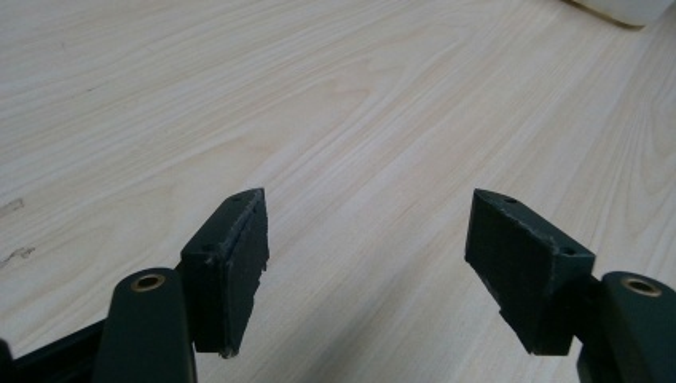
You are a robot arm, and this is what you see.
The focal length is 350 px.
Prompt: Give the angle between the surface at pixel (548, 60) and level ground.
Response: around 0 degrees

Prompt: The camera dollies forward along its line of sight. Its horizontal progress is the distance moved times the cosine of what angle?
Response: around 53 degrees

